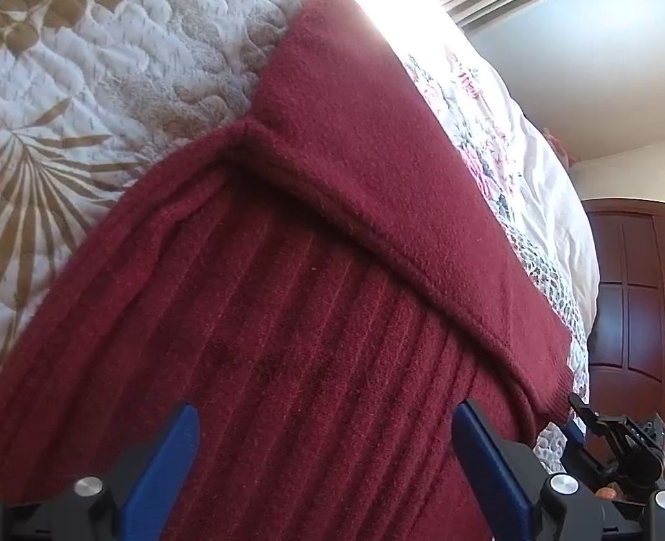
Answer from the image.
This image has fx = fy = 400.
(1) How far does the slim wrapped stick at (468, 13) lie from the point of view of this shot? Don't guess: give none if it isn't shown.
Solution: none
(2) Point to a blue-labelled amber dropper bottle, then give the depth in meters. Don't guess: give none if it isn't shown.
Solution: none
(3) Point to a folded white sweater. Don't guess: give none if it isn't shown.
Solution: none
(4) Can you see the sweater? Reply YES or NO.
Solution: YES
